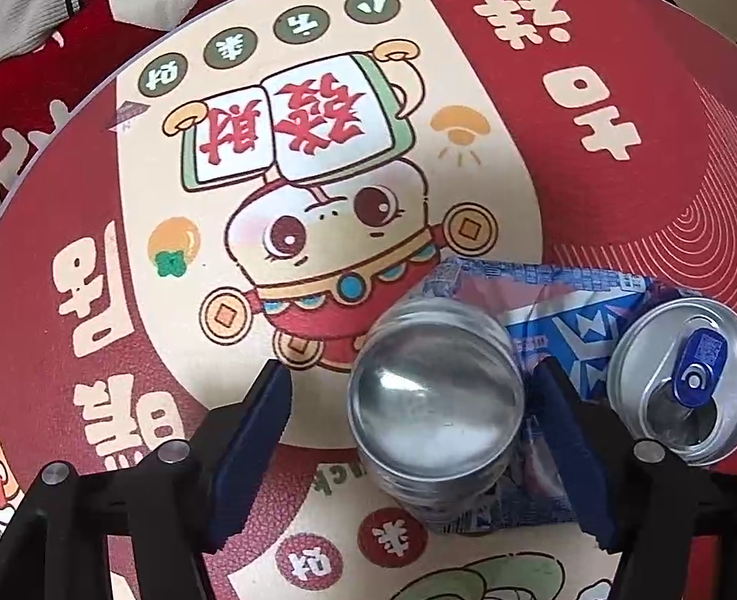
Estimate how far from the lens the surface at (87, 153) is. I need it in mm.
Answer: The picture puts the surface at (87, 153) at a depth of 152 millimeters.
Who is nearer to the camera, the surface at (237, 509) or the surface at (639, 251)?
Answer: Comparing how far the surface at (237, 509) and the surface at (639, 251) are from the camera, the nearer is the surface at (237, 509).
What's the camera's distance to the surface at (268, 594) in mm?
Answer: The distance between the camera and the surface at (268, 594) comes out to 122 millimeters.
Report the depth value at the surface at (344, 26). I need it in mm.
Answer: The camera sees the surface at (344, 26) at a depth of 159 millimeters.
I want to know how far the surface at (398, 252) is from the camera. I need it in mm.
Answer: Relative to the camera, the surface at (398, 252) sits at a depth of 141 millimeters.
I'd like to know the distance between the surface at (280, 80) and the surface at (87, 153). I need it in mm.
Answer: The segment joining the surface at (280, 80) and the surface at (87, 153) has a length of 90 millimeters.
